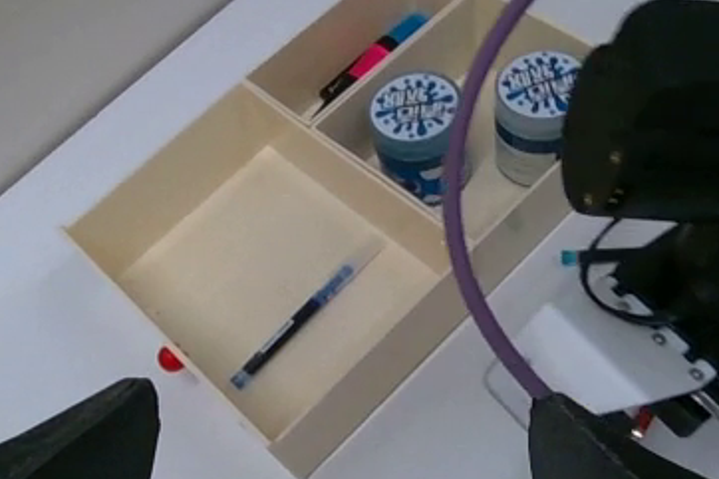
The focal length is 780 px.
> how far forward must the claw go to be level with the blue pen located at (350,269)
About 288 mm.
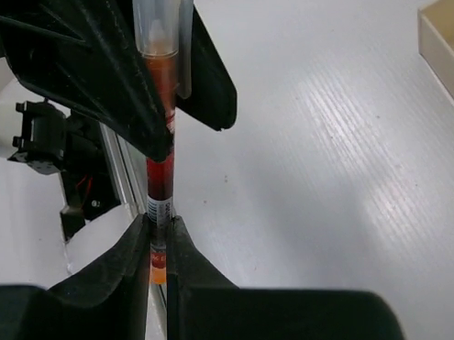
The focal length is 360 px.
> how far forward must the claw go to be level with the pale beige tray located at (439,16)
About 228 mm.
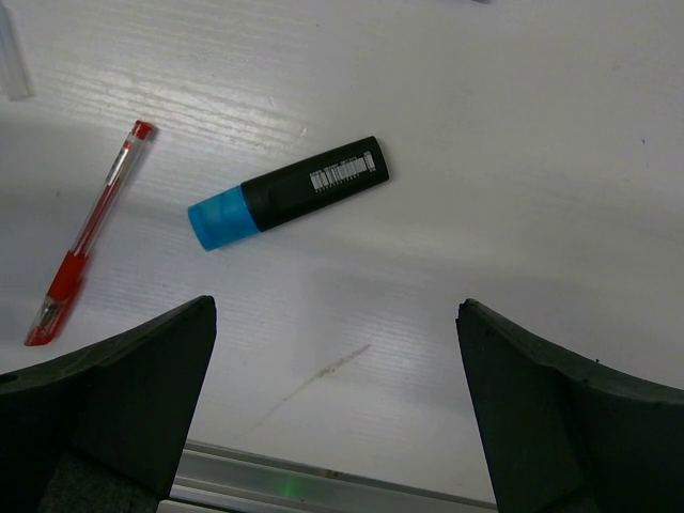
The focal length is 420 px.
> how far forward must the claw go to be level with the blue-capped highlighter
About 76 mm.
